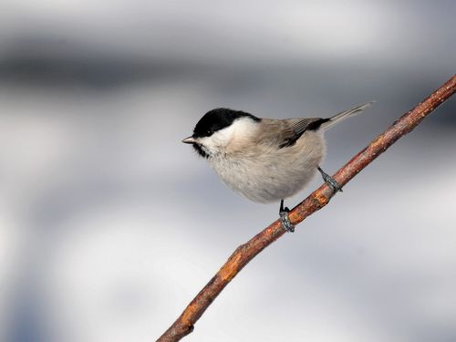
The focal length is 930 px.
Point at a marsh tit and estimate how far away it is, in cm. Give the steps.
Position in the image: (264, 153)
Endpoints: (182, 140), (323, 157)
Size in the image = √((323 − 182)² + (157 − 140)²) = 142 px
Actual size ≈ 6.7 cm
Depth = focal length × actual size ÷ size in the image = 930 × 6.7 ÷ 142 = 43.9 cm
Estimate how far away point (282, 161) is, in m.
0.44
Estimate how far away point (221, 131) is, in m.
0.44
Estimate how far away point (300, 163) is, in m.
0.44
